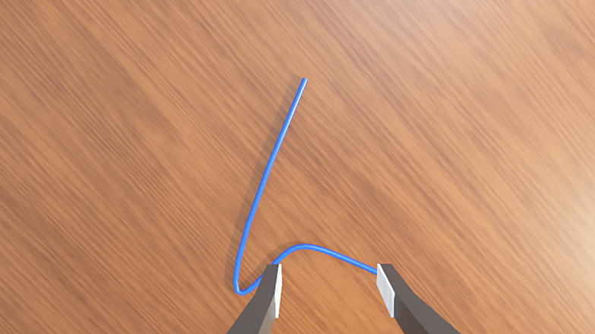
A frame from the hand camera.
Operator: How far do I need to slide sideways to line up with the surface at (270,112)?
A. left: 3.2 centimetres
B. right: 3.2 centimetres
Robot: A. left: 3.2 centimetres
Operator: Along the approach axis only, how far from the fingertips to the surface at (270,112)?
A. 16.4 centimetres
B. 9.7 centimetres
Robot: B. 9.7 centimetres
Operator: How far is the surface at (270,112) displaced vertically from the end effector's aim, in the end effector frame?
A. up: 7.0 centimetres
B. down: 7.0 centimetres
Robot: A. up: 7.0 centimetres
